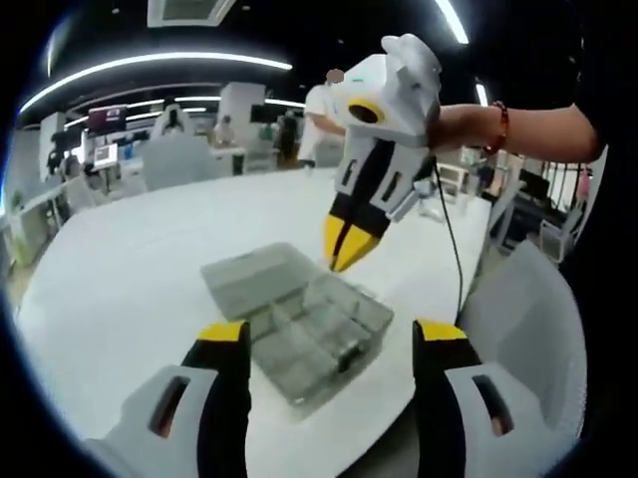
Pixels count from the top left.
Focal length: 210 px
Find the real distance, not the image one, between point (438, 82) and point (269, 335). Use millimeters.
About 315 mm, straight-line.
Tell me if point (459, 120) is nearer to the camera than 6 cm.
no
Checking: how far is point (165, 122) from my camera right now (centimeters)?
Point (165, 122) sits about 162.5 cm away.
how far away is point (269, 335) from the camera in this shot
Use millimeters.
245 mm or so.
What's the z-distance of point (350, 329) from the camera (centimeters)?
It's 22.2 cm away.
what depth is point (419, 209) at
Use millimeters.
773 mm.
